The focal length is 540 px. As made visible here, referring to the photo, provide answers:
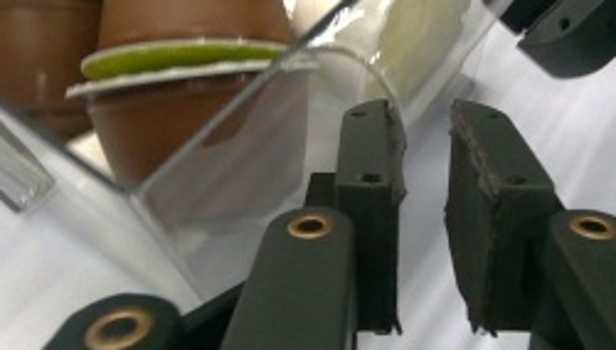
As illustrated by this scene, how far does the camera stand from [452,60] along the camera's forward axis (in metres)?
0.127

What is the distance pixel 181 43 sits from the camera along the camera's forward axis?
0.102m

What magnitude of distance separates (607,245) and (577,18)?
72 mm

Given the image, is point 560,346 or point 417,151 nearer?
point 560,346

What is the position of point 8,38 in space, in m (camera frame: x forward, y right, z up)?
(0.126, -0.065, 0.030)

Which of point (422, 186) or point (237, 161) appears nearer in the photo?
point (237, 161)

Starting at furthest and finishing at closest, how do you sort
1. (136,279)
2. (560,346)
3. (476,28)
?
1. (136,279)
2. (476,28)
3. (560,346)

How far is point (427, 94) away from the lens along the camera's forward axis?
12.5 cm

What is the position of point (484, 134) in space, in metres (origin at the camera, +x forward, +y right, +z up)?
(0.082, 0.028, 0.006)

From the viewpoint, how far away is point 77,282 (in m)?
0.187

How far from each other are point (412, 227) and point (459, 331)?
0.124ft

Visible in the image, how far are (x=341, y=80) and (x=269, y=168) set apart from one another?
0.86 inches

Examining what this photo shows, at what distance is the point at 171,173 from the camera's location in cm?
7.7

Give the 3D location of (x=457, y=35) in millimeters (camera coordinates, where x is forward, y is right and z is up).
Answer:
(124, 36, 34)

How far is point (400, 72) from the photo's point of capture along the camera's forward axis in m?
0.112

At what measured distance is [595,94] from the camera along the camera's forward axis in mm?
201

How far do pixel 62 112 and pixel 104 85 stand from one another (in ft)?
0.116

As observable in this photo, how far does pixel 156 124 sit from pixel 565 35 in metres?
0.089

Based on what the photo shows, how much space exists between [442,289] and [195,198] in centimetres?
10.7

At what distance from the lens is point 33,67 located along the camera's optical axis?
129 millimetres

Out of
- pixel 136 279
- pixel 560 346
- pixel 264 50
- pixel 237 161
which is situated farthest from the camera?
pixel 136 279

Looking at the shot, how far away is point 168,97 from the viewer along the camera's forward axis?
0.102m

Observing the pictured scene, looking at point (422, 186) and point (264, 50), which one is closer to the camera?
point (264, 50)
